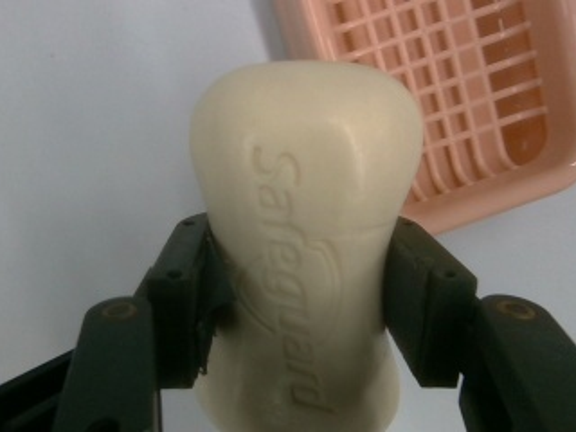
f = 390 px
> Give me the depth of the spot at pixel (571, 24).
Options: 5.5 inches | 2.1 inches | 3.3 inches | 8.9 inches
5.5 inches
> I need the actual distance from the spot at pixel (400, 107) to the cream Safeguard soap bar at (308, 224), not the on-screen one.
Options: 2.5 inches | 1.2 inches
1.2 inches
> How do the spot at pixel (400, 107) and the pink soap dish at (499, 108) compare, which is closer to the camera?
Options: the pink soap dish at (499, 108) | the spot at pixel (400, 107)
the spot at pixel (400, 107)
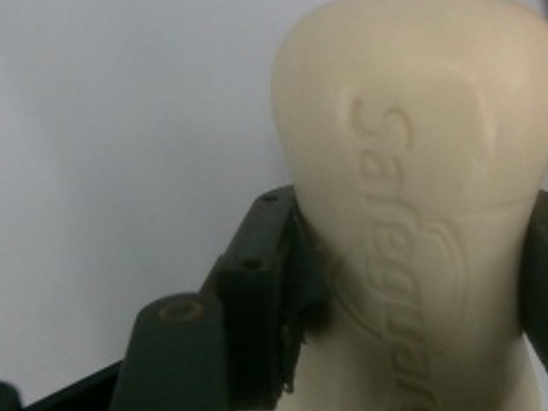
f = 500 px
> Give me the depth of the soap at (426, 213).
Options: 0.8 inches | 1.6 inches | 2.9 inches
2.9 inches
> I need the actual distance from the spot at pixel (146, 61) to the soap at (426, 213), not the on-screen one.
Options: 8.1 inches | 3.8 inches
3.8 inches
